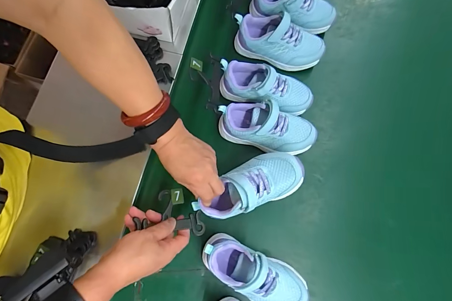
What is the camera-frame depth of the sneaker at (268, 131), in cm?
44.6
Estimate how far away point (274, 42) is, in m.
0.452
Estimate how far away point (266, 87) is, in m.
0.430
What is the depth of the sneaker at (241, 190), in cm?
39.2
